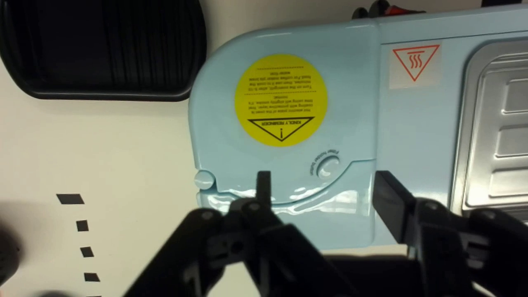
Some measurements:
1. Relative to where the yellow sticker at pixel (x=281, y=97) is in the frame, is the small round button at pixel (x=328, y=165) up or down?
a) up
b) down
b)
2. In terms of width, is the yellow sticker at pixel (x=281, y=97) larger than 3 centimetres?
a) No
b) Yes
b)
